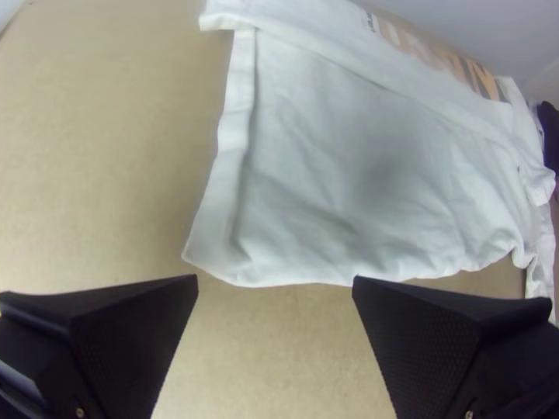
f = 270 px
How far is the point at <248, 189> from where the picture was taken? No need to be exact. Approx. 15 centimetres.
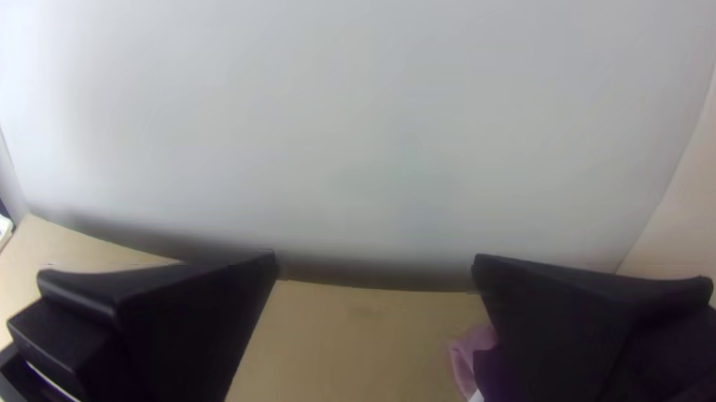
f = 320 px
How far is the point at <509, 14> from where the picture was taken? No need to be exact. Approx. 31 centimetres.
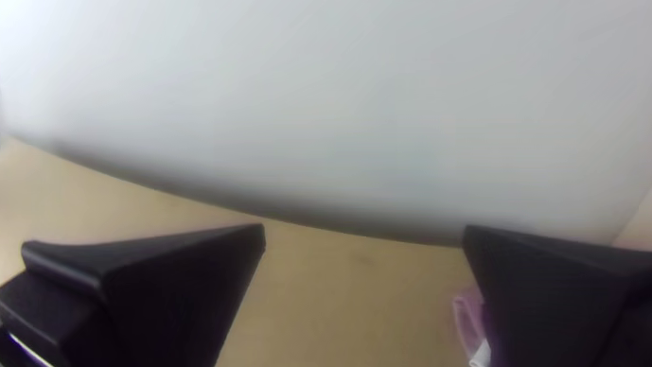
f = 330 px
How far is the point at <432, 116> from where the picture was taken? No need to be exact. Approx. 44 centimetres.
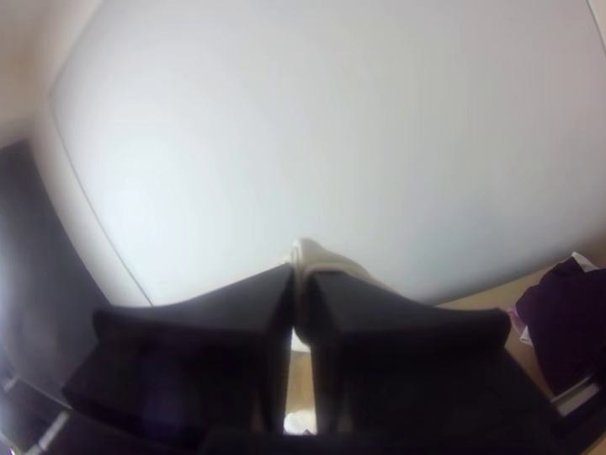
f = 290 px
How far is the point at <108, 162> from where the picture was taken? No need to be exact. Approx. 91 centimetres.
